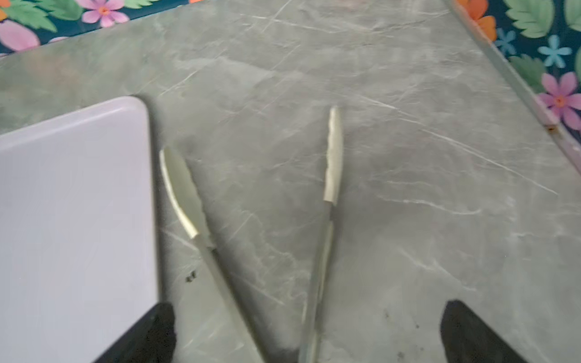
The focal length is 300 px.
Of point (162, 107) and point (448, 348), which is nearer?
point (448, 348)

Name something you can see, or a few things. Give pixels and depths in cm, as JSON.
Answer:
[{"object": "lilac tray", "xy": [3, 233], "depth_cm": 30.2}]

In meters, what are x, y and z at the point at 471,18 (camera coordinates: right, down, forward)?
(0.255, -0.216, 0.391)

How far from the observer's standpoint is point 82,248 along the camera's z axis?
285 mm

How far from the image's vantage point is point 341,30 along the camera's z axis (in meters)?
0.348

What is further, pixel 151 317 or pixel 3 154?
pixel 3 154

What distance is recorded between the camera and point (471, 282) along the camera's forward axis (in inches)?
9.08

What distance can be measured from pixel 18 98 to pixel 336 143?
0.389 meters

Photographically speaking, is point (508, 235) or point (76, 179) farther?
point (76, 179)

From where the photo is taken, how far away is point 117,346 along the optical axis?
78 mm

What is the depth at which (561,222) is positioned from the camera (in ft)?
0.771

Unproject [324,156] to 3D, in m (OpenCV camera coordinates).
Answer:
(0.034, -0.024, 0.288)

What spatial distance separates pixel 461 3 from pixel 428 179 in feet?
1.007

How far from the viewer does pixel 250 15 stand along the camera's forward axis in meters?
0.379

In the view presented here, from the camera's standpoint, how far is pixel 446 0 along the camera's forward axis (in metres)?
0.343

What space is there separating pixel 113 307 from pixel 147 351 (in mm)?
208

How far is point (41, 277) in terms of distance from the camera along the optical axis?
280 millimetres
